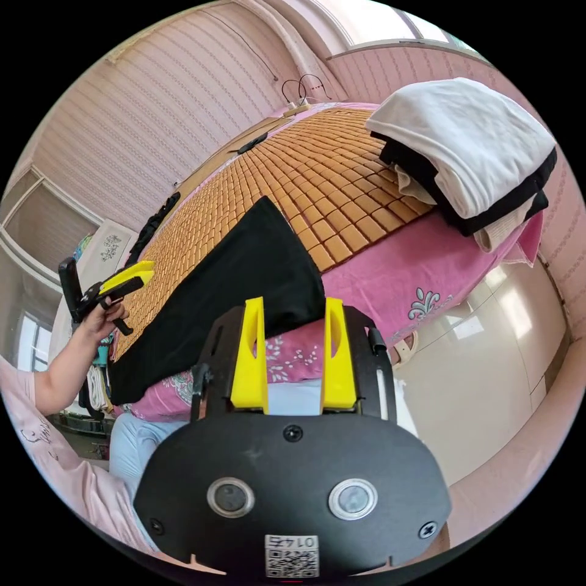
the point at (170, 401) depth estimate - 10.6 inches
viewer distance to the point at (332, 267) - 7.9 inches
range to the point at (397, 200) - 7.3 inches
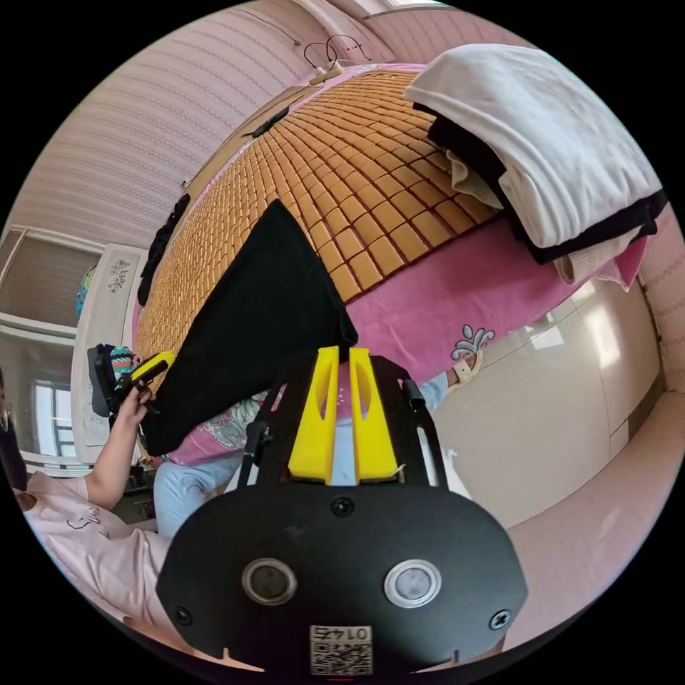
the point at (378, 288) depth estimate - 7.1 inches
viewer distance to the point at (514, 424) - 16.5 inches
range to the point at (383, 315) - 7.0 inches
